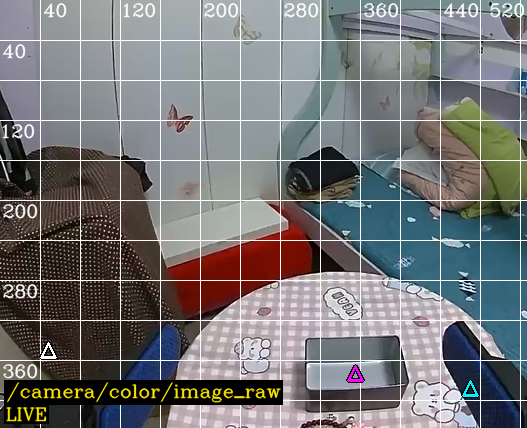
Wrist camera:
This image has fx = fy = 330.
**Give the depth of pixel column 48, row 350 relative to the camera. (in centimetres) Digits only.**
77.4

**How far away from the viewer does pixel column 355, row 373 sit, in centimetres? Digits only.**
46.3

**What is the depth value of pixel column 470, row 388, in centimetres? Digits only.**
7.7

